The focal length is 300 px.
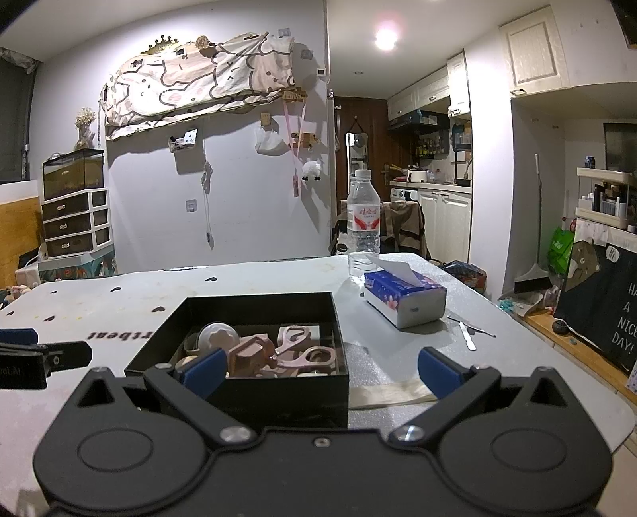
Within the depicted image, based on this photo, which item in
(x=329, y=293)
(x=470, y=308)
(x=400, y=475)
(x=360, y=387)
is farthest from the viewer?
(x=470, y=308)

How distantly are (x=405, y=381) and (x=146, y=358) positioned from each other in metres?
0.263

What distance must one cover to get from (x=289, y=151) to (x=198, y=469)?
4.365 feet

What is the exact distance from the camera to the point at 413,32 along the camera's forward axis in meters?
1.364

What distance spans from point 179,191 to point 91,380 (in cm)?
135.9

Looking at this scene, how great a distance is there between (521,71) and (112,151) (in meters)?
2.124

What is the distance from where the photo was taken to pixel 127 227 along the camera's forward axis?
47.63 inches

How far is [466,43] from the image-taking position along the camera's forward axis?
1.361m

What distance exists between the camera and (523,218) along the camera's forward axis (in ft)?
4.658

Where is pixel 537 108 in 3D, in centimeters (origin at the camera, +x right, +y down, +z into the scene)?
(121.9, -95.7, 116.8)

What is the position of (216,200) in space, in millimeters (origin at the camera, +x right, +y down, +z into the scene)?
(-491, -340, 1254)

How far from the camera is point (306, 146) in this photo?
1.223m

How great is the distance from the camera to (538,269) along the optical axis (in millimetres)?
1430

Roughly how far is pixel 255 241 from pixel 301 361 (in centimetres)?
110.9

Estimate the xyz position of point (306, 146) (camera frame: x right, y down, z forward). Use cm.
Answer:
(-8.3, -56.7, 122.3)

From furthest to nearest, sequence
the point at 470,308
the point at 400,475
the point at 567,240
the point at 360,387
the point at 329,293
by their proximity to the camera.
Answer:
1. the point at 567,240
2. the point at 470,308
3. the point at 329,293
4. the point at 360,387
5. the point at 400,475

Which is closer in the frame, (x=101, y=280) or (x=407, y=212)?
(x=101, y=280)

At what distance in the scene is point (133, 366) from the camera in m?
0.210

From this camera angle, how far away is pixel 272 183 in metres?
1.266

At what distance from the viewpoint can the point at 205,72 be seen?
1.026 metres

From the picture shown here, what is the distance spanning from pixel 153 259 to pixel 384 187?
2713 millimetres

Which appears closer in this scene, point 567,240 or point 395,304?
point 395,304

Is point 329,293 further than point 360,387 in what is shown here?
Yes
